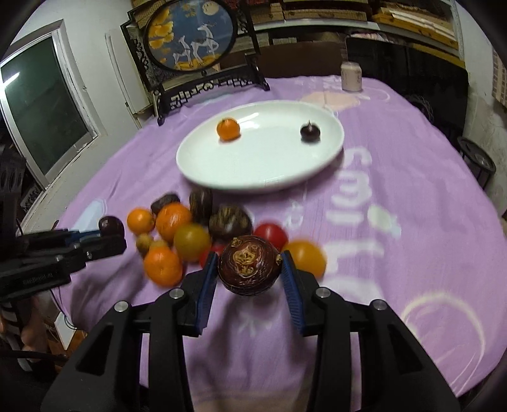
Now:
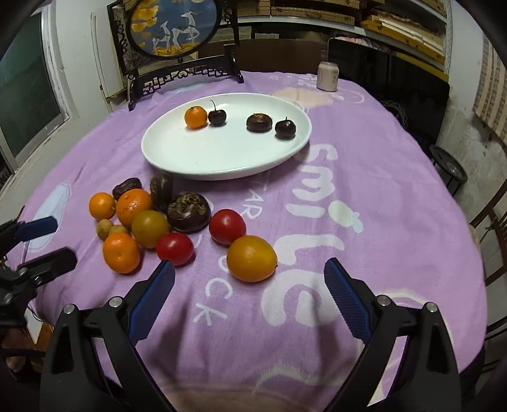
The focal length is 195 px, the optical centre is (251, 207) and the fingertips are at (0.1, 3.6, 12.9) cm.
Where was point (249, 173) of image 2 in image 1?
[288, 182]
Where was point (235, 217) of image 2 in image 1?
[277, 228]
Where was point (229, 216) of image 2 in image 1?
[271, 227]
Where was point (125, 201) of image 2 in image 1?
[164, 216]
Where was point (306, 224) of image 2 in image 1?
[346, 231]
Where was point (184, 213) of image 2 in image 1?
[226, 226]
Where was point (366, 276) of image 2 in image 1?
[407, 280]
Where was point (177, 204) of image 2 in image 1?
[218, 218]
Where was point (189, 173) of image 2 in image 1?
[228, 185]
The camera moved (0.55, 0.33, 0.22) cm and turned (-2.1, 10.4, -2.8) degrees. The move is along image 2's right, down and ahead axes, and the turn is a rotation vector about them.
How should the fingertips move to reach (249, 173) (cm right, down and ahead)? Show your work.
Same point in image 1: (288, 182)
Lens distortion: small
Corrected for the turn = (288, 182) rotated by (2.1, -10.4, 2.8) degrees = (254, 176)
Parallax in x = 254 − 249 = 5 px, too small to triangulate
Depth ≈ 20.1 cm
Right of the camera = (x − centre x) × depth / focal length = (249 − 251) × 20.1 / 195 = -0.2 cm
Down from the camera = (y − centre y) × depth / focal length = (173 − 207) × 20.1 / 195 = -3.5 cm
Offset = (right, down, depth) − fingertips = (-0.2, -3.5, 20.1) − (0.1, 3.6, 12.9) = (-0.3, -7.1, 7.2) cm
Is that point where the fingertips would close? no
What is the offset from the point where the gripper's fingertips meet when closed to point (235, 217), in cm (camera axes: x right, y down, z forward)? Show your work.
Same point in image 1: (277, 228)
Lens distortion: small
Corrected for the turn = (277, 228) rotated by (2.1, -10.4, 2.8) degrees = (241, 221)
Parallax in x = 241 − 235 = 6 px, too small to triangulate
Depth ≈ 16.5 cm
Right of the camera = (x − centre x) × depth / focal length = (235 − 251) × 16.5 / 195 = -1.4 cm
Down from the camera = (y − centre y) × depth / focal length = (217 − 207) × 16.5 / 195 = 0.8 cm
Offset = (right, down, depth) − fingertips = (-1.4, 0.8, 16.5) − (0.1, 3.6, 12.9) = (-1.5, -2.8, 3.6) cm
Is that point where the fingertips would close? no
